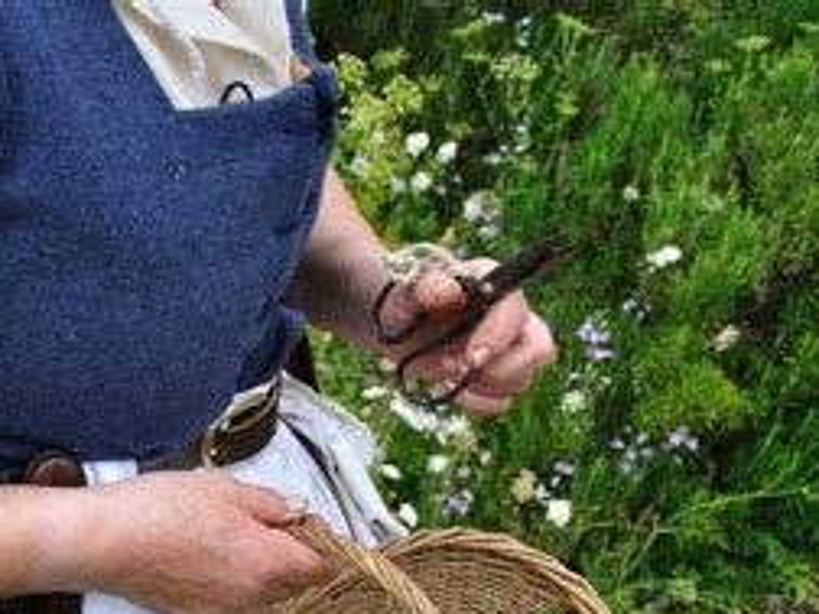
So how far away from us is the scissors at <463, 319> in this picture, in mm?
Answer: Looks like 1334 millimeters.
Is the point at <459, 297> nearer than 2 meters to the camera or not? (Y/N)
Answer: Y
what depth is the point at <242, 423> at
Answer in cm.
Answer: It's roughly 125.9 centimeters from the lens.
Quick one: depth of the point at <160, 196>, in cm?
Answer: It's roughly 109.8 centimeters from the lens.
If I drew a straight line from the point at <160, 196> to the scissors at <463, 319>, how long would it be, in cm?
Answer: That's roughly 30.0 centimeters.
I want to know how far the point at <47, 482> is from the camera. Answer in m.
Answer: Maybe 1.159 meters.
